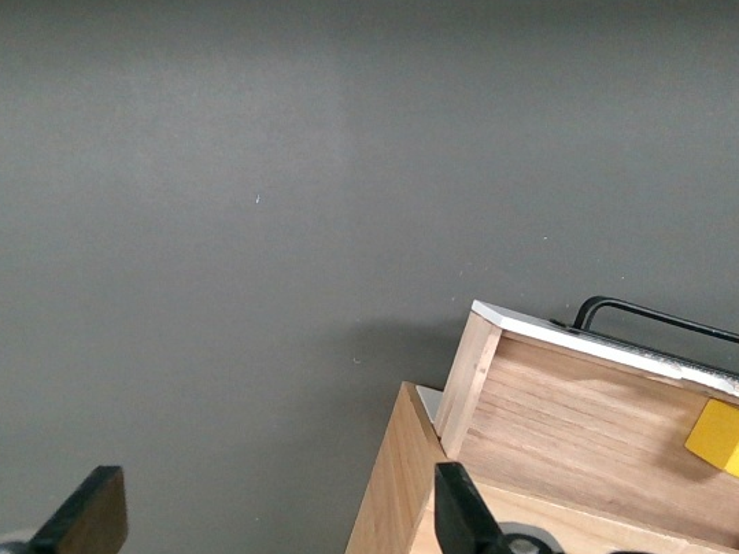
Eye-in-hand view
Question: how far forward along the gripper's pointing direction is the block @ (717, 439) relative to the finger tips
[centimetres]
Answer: 26.8 cm

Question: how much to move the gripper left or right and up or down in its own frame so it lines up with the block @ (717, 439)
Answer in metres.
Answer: 0.344 m right, then 0.079 m down

